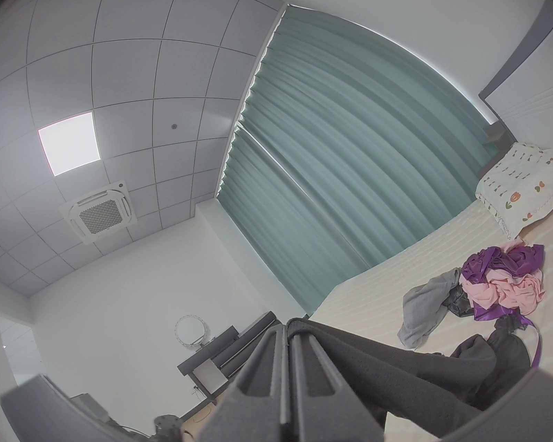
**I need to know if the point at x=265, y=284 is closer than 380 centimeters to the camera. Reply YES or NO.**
YES.

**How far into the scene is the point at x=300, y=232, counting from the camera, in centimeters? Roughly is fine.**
235 centimeters.

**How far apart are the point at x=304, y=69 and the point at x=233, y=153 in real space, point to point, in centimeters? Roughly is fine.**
160 centimeters.

